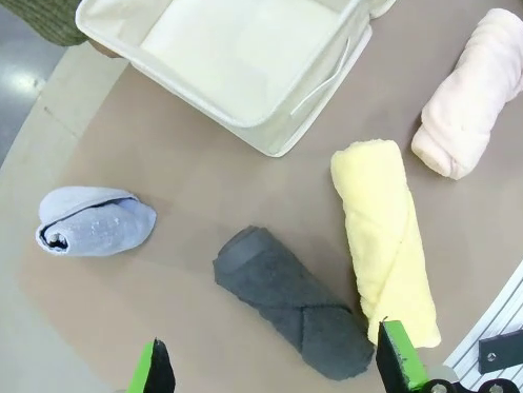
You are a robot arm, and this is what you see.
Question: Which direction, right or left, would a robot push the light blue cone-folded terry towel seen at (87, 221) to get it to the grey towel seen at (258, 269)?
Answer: right

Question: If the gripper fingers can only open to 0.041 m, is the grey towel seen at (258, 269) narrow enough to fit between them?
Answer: No.

